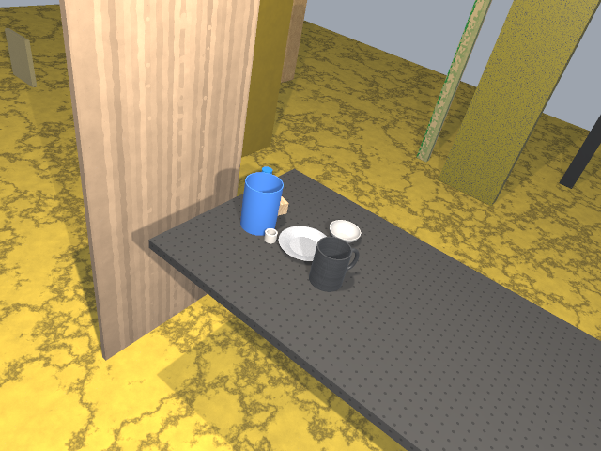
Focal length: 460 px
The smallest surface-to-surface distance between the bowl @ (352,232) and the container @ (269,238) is 5.7 inches.
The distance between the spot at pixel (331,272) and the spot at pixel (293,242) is 7.3 inches.
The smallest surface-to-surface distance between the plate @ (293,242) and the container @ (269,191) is 1.1 inches.
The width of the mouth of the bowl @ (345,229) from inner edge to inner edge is 3.2 inches.
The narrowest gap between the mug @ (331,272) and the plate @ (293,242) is 0.4 inches.
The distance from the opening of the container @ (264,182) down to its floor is 5.1 inches.
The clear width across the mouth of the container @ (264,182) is 3.6 inches.
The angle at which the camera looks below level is 36°.
